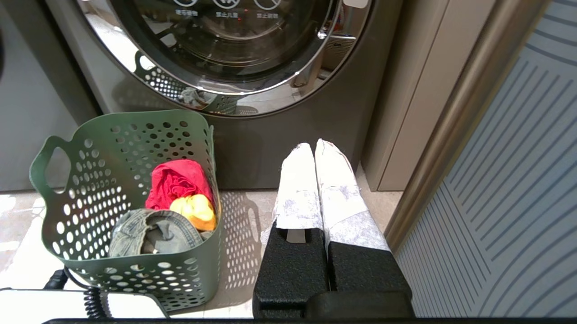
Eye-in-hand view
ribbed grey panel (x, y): (x=519, y=202)
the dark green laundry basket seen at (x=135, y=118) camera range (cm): 65.4
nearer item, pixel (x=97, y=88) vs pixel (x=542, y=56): pixel (x=542, y=56)
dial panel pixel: no dial panel in view
